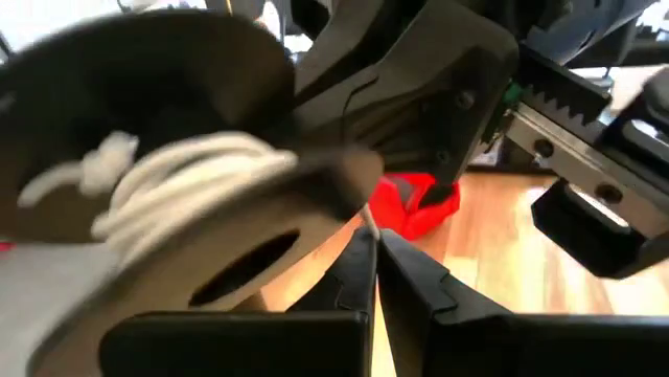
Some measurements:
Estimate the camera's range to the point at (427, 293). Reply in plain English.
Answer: Estimated at 6.4 cm.
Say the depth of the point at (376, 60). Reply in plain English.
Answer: Looks like 9.8 cm.
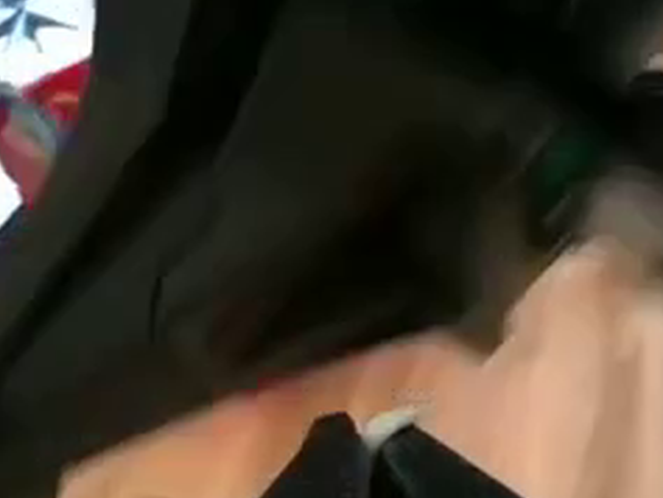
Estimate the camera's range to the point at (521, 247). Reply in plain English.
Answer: Estimated at 12.1 cm.
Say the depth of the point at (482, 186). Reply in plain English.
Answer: Looks like 10.9 cm.
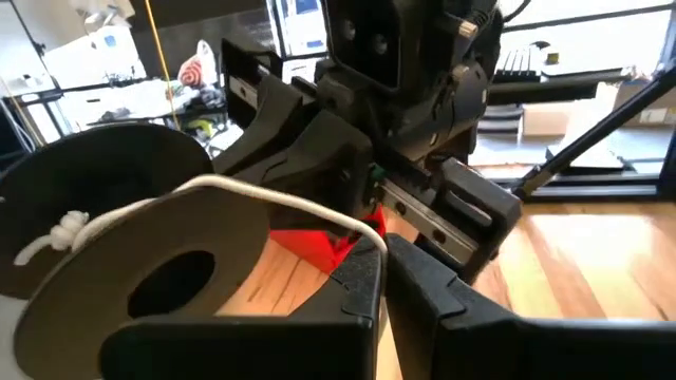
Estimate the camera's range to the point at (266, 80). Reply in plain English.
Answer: Estimated at 17.2 cm.
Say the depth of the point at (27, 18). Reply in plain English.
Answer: Looks like 327.1 cm.
